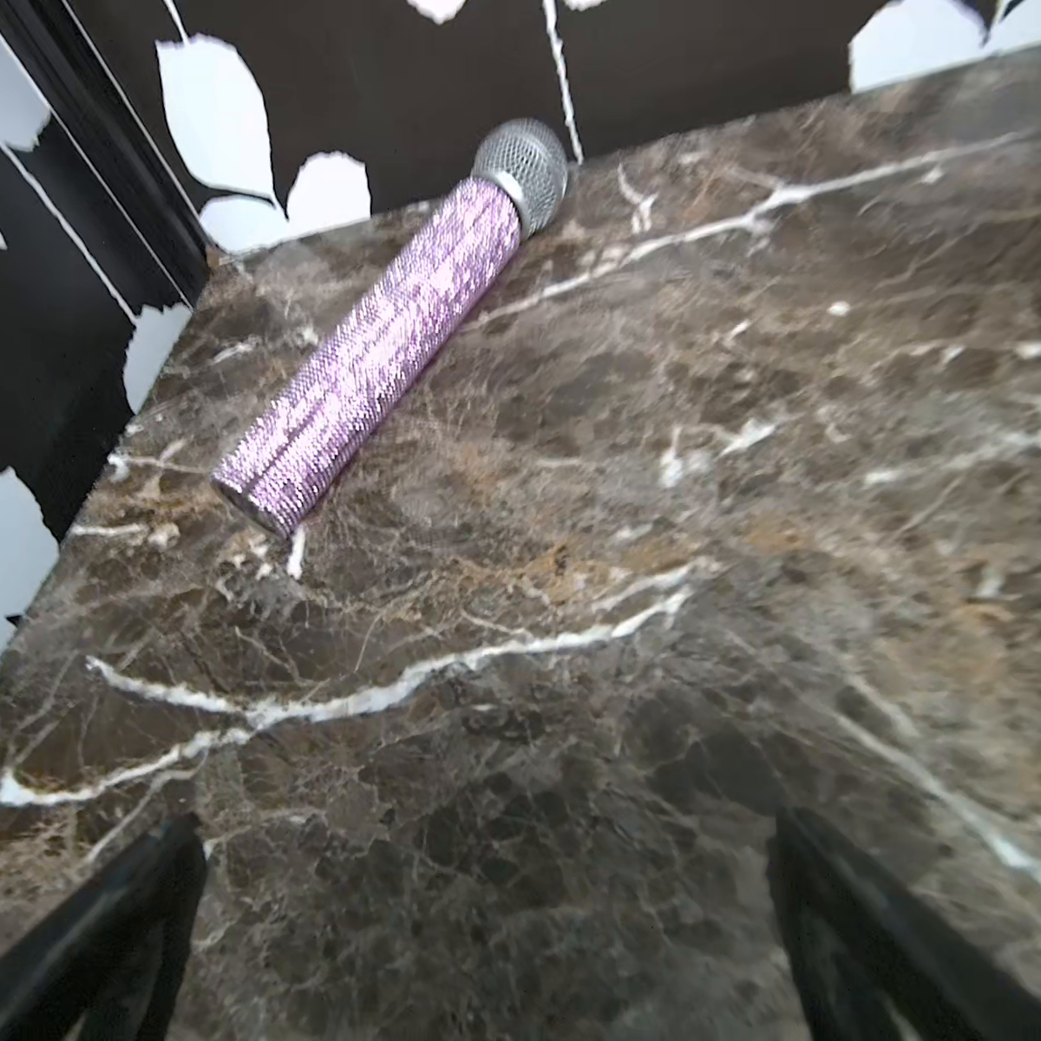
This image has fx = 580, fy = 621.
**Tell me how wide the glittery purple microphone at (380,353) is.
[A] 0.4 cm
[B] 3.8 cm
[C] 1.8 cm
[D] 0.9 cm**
B

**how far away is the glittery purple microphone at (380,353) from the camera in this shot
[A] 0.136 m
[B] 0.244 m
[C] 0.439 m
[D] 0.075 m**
B

